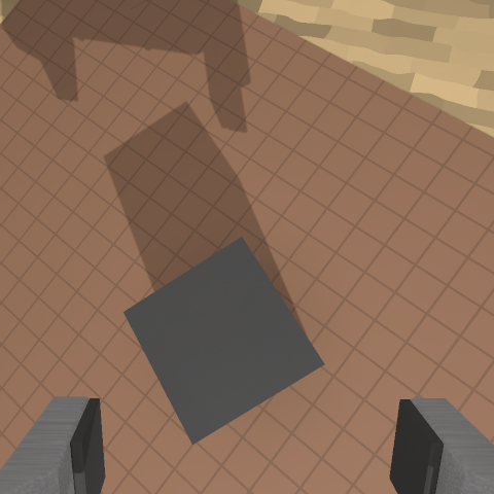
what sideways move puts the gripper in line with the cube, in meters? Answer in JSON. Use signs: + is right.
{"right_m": -0.005}
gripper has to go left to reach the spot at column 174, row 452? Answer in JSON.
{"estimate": true}
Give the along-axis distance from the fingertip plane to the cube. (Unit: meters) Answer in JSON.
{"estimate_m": 0.051}
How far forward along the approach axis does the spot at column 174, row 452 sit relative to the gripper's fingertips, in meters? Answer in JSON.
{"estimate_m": 0.079}
